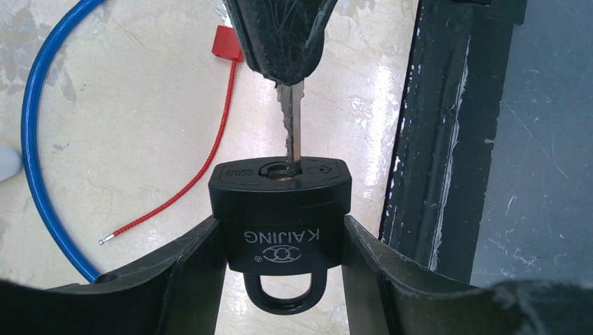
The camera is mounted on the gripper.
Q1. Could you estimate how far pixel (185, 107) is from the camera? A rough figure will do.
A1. Around 34 cm

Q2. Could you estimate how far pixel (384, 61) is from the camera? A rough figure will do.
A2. Around 35 cm

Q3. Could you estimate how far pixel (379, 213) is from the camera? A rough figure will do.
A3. Around 35 cm

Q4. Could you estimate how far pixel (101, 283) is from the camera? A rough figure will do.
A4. Around 7 cm

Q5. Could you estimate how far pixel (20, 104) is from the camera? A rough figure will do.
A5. Around 33 cm

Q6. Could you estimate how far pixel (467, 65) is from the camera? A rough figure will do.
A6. Around 35 cm

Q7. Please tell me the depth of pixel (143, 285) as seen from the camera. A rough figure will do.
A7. Around 6 cm

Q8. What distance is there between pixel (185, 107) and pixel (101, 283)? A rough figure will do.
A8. Around 30 cm

